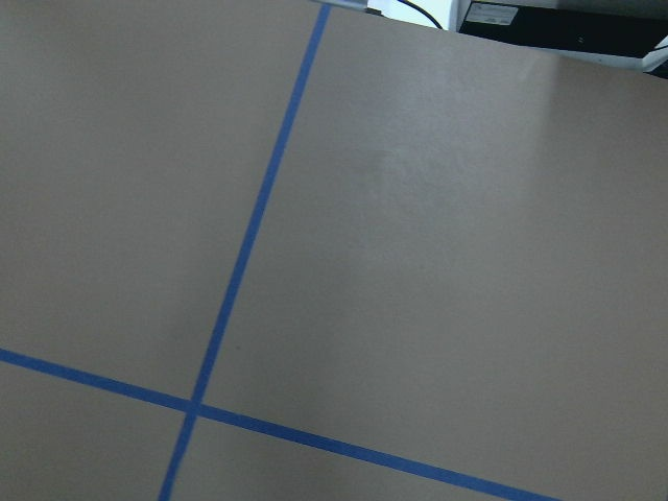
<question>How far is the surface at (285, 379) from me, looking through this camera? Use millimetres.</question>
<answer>The surface at (285, 379) sits about 413 millimetres away.</answer>
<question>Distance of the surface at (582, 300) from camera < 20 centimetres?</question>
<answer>Nope</answer>
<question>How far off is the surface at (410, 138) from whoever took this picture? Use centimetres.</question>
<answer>I'd estimate 45.6 centimetres.</answer>
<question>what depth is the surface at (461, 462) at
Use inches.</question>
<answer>Around 15.6 inches.</answer>
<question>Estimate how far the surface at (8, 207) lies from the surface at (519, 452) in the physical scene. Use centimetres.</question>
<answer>~50.4 centimetres</answer>
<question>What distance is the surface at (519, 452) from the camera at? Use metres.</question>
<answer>0.398 metres, roughly.</answer>
